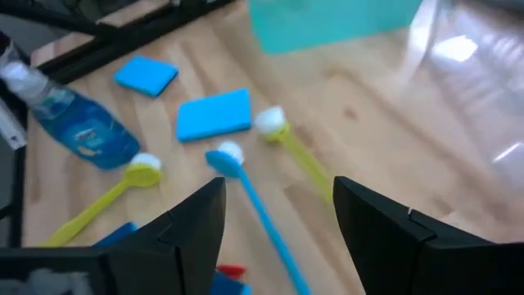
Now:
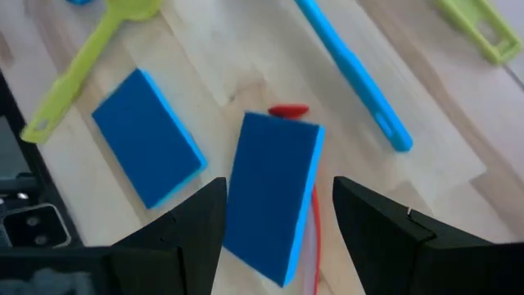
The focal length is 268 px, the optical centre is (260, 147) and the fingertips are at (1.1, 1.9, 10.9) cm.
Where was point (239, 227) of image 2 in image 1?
out of view
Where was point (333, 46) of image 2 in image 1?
[266, 225]
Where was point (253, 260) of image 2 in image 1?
out of view
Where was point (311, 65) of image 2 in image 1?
[252, 236]
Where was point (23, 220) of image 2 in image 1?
out of view
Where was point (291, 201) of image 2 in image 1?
out of view
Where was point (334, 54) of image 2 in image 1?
[268, 229]
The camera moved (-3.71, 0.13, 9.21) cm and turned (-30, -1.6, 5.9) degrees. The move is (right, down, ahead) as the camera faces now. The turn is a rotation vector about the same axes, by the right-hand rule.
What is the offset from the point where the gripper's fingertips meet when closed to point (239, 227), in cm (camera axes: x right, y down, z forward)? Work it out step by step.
In image 1: out of view, so can't triangulate
Depth by eye ≈ 19.3 cm
Right of the camera = (x - centre x) × depth / focal length = (239 - 260) × 19.3 / 268 = -1.5 cm
Down from the camera = (y - centre y) × depth / focal length = (227 - 147) × 19.3 / 268 = 5.8 cm
Offset = (right, down, depth) - fingertips = (-1.5, 5.8, 19.3) - (1.1, 1.9, 10.9) = (-2.6, 3.9, 8.4) cm
Is that point where the fingertips would close? no
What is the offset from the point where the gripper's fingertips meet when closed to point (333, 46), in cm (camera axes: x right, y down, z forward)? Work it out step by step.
In image 1: (266, 225)
Lens distortion: small
Without the rotation = (266, 225) rotated by (30, 1.6, -5.9) degrees = (274, 80)
Disparity in x = 274 - 333 = -59 px
Pixels from centre = 274 - 260 = 14 px
Depth = (focal length × move right - pixels from centre × move ahead) / disparity = (268 × (-3.71) - 14 × 9.21) / (-59) = (-994.28 - 128.94) / (-59) = -1123.22 / (-59) = 19.0 cm
Right of the camera = (x - centre x) × depth / focal length = (333 - 260) × 19.0 / 268 = 5.2 cm
Down from the camera = (y - centre y) × depth / focal length = (46 - 147) × 19.0 / 268 = -7.2 cm
Offset = (right, down, depth) - fingertips = (5.2, -7.2, 19.0) - (1.1, 1.9, 10.9) = (4.1, -9.1, 8.1) cm
Is that point where the fingertips would close? no
